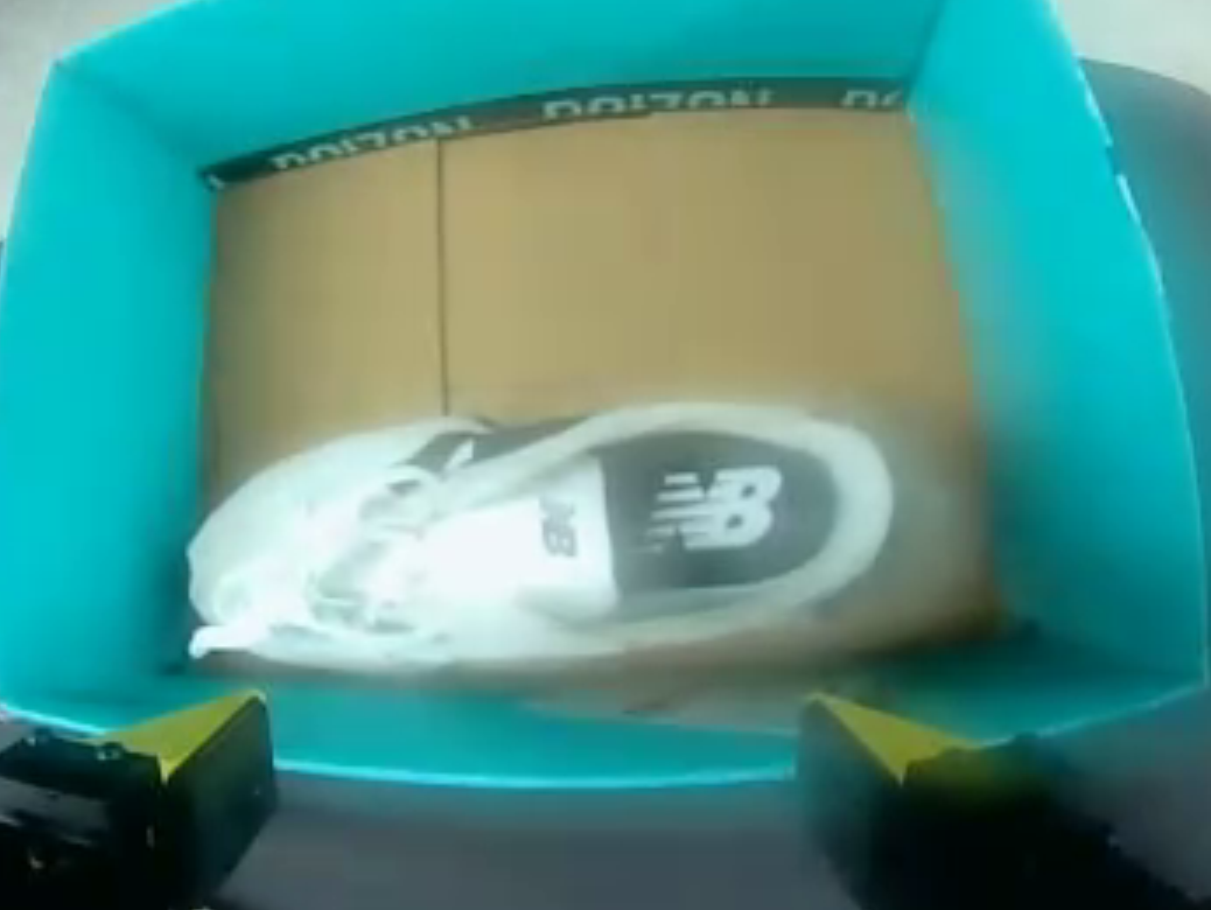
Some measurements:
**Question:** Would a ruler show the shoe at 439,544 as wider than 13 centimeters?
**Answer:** no

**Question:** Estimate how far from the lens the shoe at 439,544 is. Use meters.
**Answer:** 0.244 meters

